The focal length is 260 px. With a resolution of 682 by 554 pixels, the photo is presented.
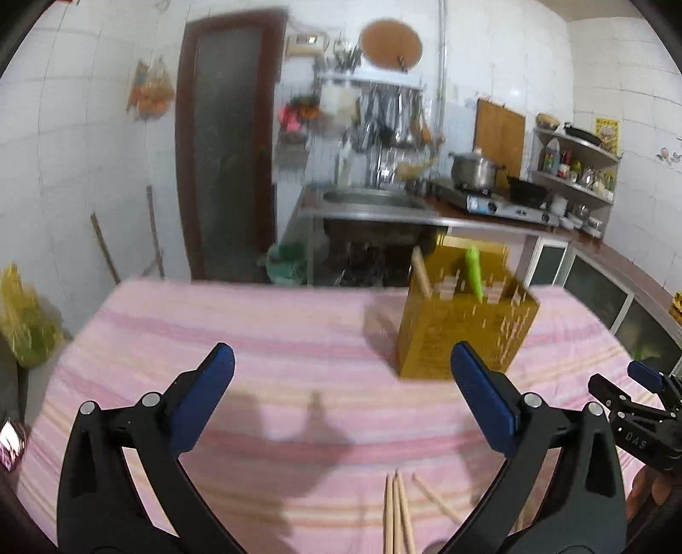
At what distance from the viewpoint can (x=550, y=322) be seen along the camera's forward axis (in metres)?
0.397

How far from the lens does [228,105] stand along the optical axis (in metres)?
1.193

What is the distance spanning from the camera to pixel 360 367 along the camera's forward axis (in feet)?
1.054

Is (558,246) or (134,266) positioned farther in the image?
(134,266)

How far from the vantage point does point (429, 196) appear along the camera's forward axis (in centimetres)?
137.0

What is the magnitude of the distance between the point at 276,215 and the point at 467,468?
1536mm

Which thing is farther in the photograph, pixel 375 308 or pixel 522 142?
pixel 522 142

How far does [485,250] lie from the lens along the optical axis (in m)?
0.297

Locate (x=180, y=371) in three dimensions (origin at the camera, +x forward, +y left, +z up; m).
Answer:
(0.274, 0.207, -0.129)

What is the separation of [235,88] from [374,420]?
5.357 ft

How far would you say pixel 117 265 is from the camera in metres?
1.065

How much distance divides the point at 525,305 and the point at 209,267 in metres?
1.826

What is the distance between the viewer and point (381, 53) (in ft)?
3.569

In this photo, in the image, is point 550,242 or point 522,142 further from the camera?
point 522,142

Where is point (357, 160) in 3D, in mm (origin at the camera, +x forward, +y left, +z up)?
(1361, -92, 609)

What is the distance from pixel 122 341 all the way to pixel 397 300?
468 mm

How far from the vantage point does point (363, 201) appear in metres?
1.136

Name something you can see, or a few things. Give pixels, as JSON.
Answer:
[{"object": "chopstick", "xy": [421, 273]}]
